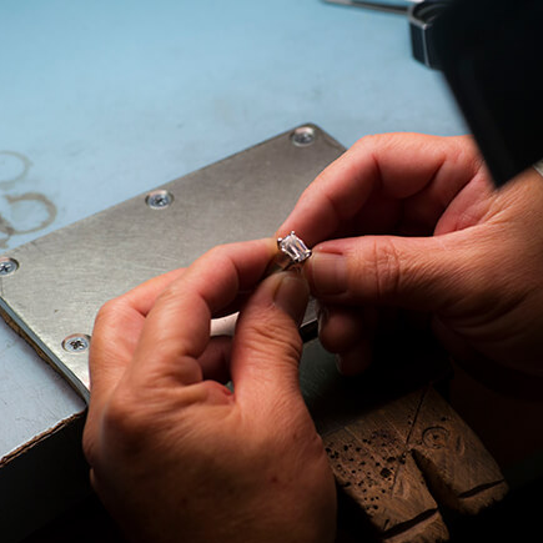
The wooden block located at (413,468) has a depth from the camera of 16.7 inches.
